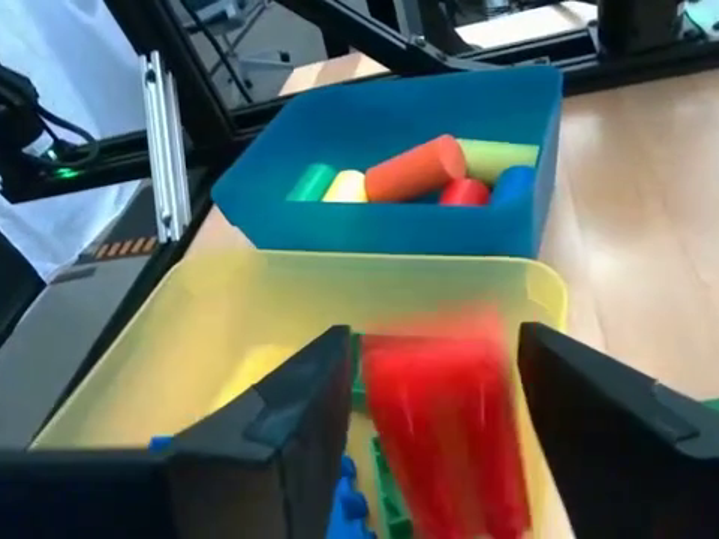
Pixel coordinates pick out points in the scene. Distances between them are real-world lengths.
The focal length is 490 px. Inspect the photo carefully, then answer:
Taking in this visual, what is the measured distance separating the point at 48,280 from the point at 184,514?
2129mm

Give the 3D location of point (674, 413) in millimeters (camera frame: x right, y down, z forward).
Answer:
(42, 19, 62)

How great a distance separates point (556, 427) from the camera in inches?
3.36

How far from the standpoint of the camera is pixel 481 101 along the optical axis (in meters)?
0.288

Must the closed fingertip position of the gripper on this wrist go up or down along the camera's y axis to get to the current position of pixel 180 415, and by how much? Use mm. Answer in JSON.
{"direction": "down", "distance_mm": 54}

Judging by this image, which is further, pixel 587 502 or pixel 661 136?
pixel 661 136

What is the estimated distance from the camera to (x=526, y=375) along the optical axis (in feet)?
0.325

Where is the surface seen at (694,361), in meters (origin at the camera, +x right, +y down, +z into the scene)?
(0.142, 0.039, 0.196)

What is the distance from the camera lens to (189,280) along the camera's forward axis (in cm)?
25.1

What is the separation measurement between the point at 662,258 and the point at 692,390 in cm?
7.6

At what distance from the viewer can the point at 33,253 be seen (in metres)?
1.812

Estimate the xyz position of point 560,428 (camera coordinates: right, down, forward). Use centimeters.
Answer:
(3.6, 2.8, 8.4)

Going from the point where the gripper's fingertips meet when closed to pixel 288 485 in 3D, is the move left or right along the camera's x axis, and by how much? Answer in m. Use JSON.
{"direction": "left", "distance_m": 0.026}

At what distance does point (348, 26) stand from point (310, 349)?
0.310 meters

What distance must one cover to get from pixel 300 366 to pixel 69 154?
52.2 centimetres

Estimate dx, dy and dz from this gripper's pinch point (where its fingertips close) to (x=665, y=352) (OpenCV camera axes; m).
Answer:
(0.116, 0.018, 0.094)

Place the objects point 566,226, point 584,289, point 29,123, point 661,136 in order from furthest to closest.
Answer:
point 29,123, point 661,136, point 566,226, point 584,289

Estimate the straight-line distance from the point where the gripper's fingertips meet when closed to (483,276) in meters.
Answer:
0.089

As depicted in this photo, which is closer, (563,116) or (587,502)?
(587,502)

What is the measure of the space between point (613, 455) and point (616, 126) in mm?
315

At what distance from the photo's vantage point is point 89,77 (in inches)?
69.50

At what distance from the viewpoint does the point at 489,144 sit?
28.4cm

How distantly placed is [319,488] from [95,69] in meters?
2.079

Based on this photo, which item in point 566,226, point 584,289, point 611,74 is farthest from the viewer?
point 611,74

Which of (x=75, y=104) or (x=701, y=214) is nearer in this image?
(x=701, y=214)

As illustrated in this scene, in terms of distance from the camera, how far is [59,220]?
1874 mm

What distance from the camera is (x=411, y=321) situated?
222 mm
